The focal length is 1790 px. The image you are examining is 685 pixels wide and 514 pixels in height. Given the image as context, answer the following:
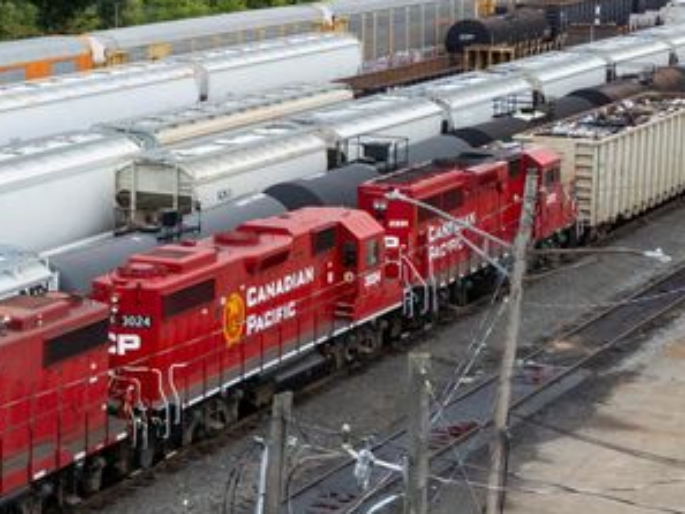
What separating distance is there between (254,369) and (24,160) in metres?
8.34

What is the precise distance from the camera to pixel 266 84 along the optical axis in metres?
55.7

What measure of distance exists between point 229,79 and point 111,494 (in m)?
27.0

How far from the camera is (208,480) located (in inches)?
1132

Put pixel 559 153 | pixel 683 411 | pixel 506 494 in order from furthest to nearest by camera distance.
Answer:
1. pixel 559 153
2. pixel 683 411
3. pixel 506 494

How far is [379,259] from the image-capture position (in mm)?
34754

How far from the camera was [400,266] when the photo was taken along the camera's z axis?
35673 mm

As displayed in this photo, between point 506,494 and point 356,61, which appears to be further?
point 356,61

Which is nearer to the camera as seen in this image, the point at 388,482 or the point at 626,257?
the point at 388,482

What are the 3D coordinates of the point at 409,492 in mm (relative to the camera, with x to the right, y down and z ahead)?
(547, 1945, 14877)

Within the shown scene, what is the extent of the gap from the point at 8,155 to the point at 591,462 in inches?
544

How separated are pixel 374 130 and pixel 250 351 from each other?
14.3 meters

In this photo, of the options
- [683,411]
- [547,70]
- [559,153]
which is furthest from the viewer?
[547,70]

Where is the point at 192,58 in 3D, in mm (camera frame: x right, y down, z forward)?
(-4482, -5938, 53363)

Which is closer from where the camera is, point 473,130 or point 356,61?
point 473,130

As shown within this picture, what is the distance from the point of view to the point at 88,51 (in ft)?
174

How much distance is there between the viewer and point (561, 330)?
128 ft

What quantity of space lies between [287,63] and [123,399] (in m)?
30.6

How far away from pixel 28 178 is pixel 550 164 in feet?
42.5

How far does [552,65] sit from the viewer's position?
192 ft

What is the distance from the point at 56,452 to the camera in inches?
1004

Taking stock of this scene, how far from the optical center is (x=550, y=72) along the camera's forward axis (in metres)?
57.3

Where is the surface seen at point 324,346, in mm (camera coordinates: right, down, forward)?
(-355, 1702, 33919)
